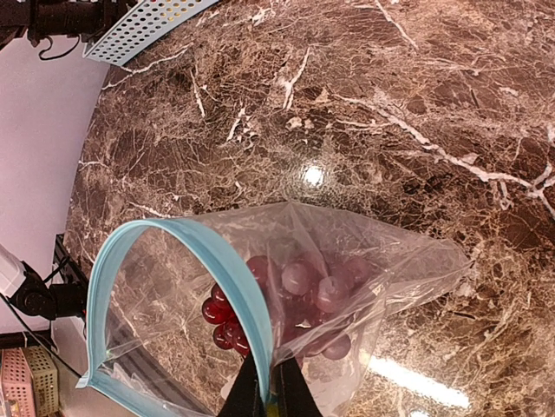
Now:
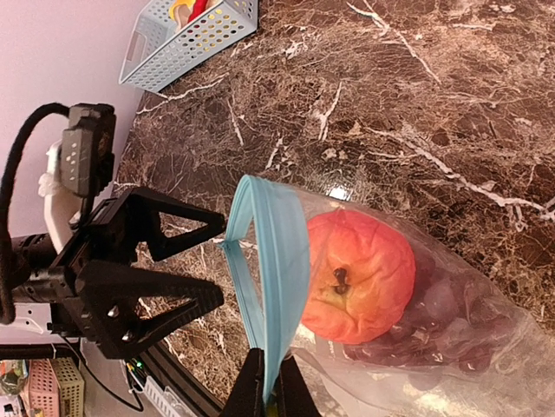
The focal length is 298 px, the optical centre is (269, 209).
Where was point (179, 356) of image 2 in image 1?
[144, 342]
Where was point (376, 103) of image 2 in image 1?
[346, 69]
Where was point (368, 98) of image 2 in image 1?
[337, 64]
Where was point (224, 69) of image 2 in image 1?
[188, 39]
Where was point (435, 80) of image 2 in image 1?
[412, 45]
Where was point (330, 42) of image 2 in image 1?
[300, 7]
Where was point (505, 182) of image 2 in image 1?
[488, 156]
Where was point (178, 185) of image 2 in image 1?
[139, 161]
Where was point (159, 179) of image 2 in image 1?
[121, 156]
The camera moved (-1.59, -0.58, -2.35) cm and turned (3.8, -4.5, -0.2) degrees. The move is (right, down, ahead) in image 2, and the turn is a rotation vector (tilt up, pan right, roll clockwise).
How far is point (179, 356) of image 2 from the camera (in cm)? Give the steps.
In image 1: (144, 342)
Lens distortion: too large to triangulate
Depth by eye: about 38.3 cm
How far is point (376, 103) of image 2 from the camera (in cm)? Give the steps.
In image 1: (346, 69)
Lens distortion: too large to triangulate
Depth by eye: about 26.8 cm
